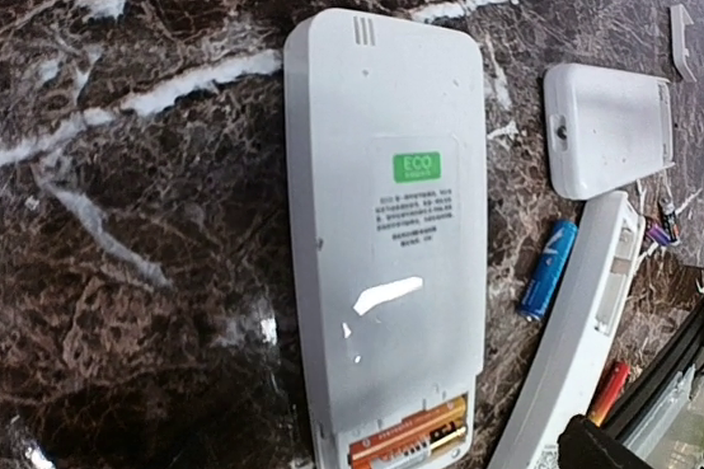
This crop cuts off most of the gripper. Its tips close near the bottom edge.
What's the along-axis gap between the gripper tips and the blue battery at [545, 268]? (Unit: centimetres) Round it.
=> approximately 8 centimetres
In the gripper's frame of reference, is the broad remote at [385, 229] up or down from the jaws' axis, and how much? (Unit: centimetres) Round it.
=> up: 4 centimetres
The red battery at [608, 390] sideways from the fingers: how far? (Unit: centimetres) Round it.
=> right: 13 centimetres
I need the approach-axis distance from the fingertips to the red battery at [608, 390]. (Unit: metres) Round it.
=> approximately 0.10 metres
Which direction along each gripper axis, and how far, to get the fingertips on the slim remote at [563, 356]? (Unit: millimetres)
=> right: 72 millimetres / down: 30 millimetres / forward: 62 millimetres
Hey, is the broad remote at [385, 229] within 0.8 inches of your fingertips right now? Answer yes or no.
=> no
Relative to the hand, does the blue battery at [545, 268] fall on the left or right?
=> right
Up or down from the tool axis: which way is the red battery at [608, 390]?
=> down
